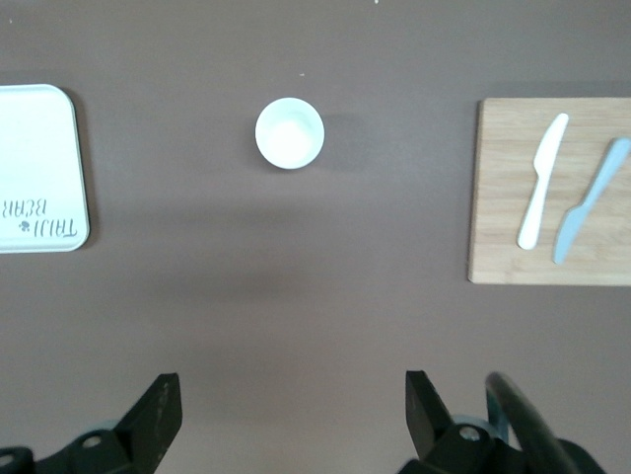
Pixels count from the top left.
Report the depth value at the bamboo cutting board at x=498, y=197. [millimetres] 489 millimetres.
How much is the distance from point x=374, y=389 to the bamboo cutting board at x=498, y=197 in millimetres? 315 millimetres.
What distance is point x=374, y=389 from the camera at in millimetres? 549 millimetres.
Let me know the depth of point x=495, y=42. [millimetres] 473 millimetres.
